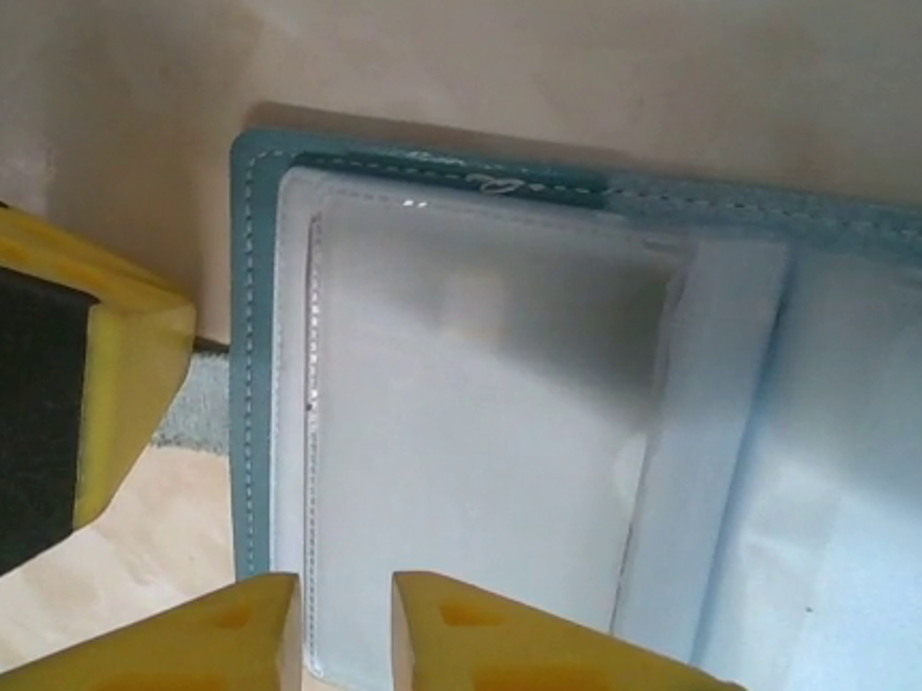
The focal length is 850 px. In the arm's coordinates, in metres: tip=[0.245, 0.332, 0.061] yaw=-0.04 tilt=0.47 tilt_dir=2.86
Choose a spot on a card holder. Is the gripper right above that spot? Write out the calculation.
Card holder: at (621, 456)
Going straight down, the gripper lands at: (481, 423)
Gap right in the picture ~ 0.022 m
Gap up in the picture ~ 0.000 m
Picture right, in the arm's axes = (cos(yaw), sin(yaw)) = (cos(-0.04), sin(-0.04)) = (0.999, -0.040)
Picture up, in the arm's axes = (-sin(yaw), cos(yaw)) = (0.040, 0.999)
Move = gap right * picture right + gap up * picture up = 0.022 * (0.999, -0.040) + 0.000 * (0.040, 0.999) = (0.022, -0.001) m
Target = tip + move = (0.245, 0.332) + (0.022, -0.001) = (0.267, 0.331) m
Distance to move = sqrt(0.022**2 + (-0.001)**2) = 0.022 m
Lined up (within 0.02 m)? 0.022 >= 0.02, so no
